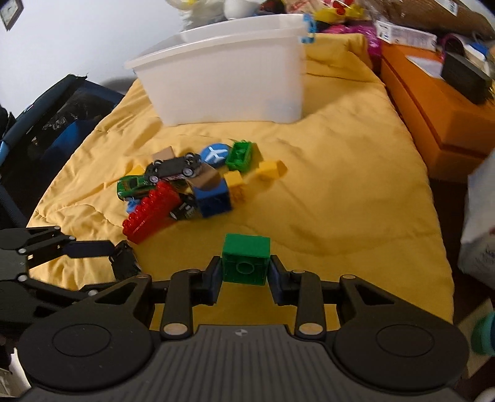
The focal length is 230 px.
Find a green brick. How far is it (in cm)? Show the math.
Pixel: (245, 258)
Endpoints: (243, 283), (247, 235)
Span in the image = sqrt((247 - 243)^2 + (283 - 235)^2) = 48 px
Actual span: about 2.9 cm
Distance = focal length * actual span / span in the image = 230 * 2.9 / 48 = 13.9 cm
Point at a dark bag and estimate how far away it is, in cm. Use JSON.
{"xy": [61, 124], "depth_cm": 80.0}
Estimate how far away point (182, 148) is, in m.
0.30
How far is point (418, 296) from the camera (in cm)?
13.8
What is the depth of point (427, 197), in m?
0.18
